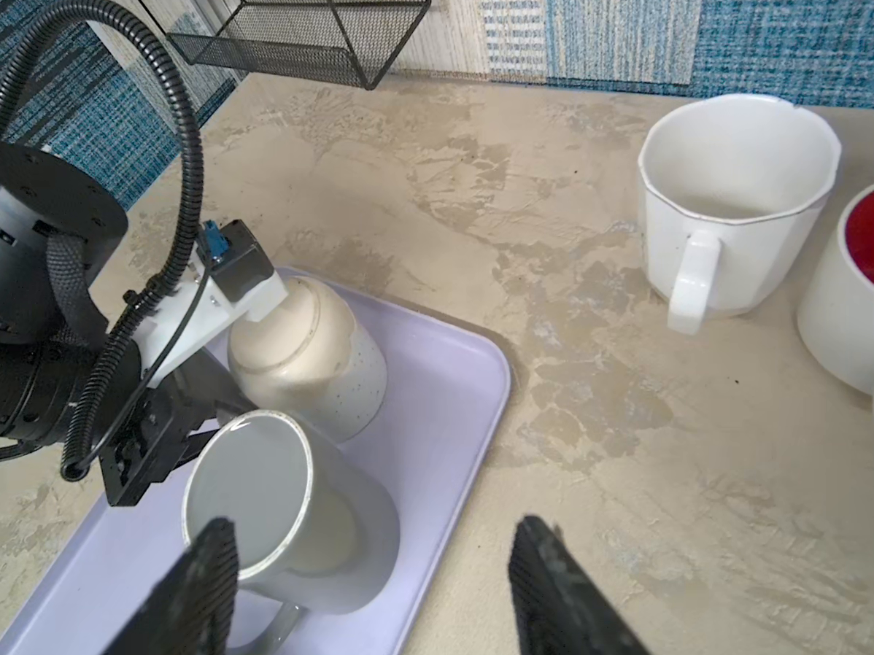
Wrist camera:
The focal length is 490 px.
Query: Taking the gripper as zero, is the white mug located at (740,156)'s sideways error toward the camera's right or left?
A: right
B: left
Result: A
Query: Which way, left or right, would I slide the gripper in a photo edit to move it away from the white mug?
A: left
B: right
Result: A
